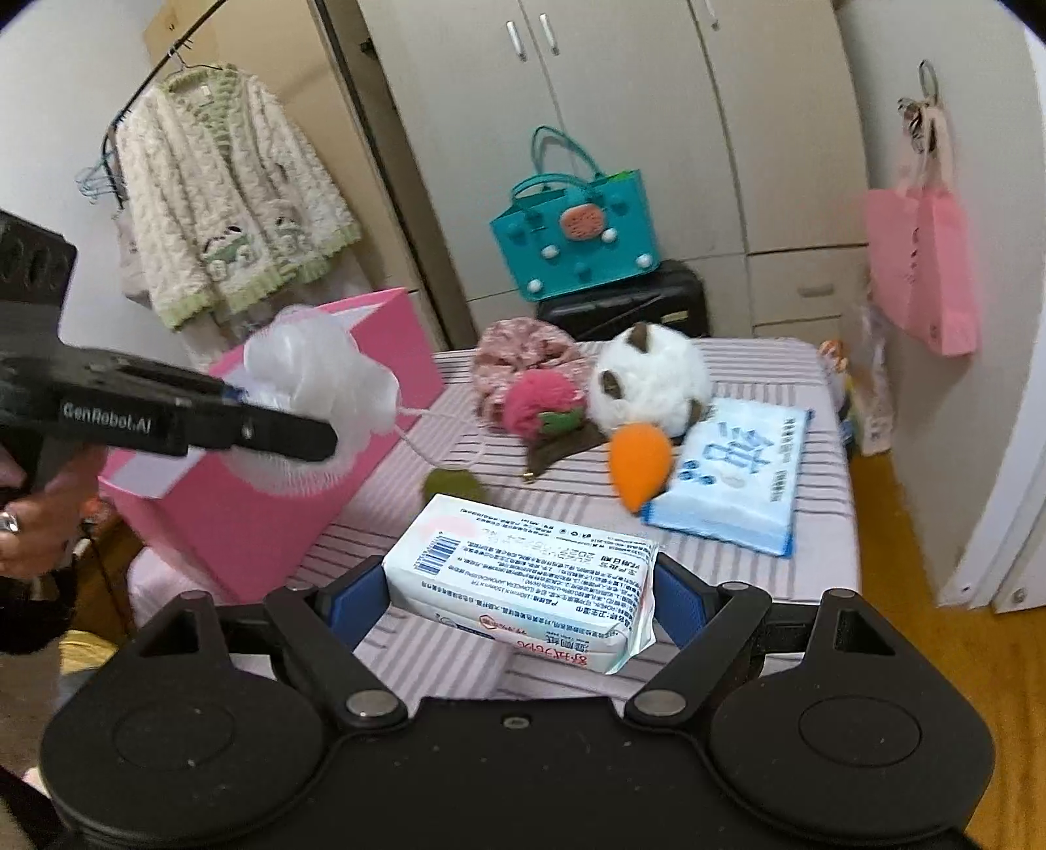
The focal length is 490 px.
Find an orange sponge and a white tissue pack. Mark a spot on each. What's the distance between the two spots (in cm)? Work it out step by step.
Orange sponge: at (637, 468), depth ≈ 26.8 cm
White tissue pack: at (523, 581), depth ≈ 12.5 cm
Difference in the image plane ≈ 7.1 cm
Depth difference = 26.8 - 12.5 = 14.3 cm
Straight-line distance = sqrt(difference in the image plane^2 + depth difference^2) = sqrt(7.1^2 + 14.3^2) = 16.0 cm
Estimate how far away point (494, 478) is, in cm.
34.1
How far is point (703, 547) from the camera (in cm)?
24.2
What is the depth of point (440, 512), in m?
0.151
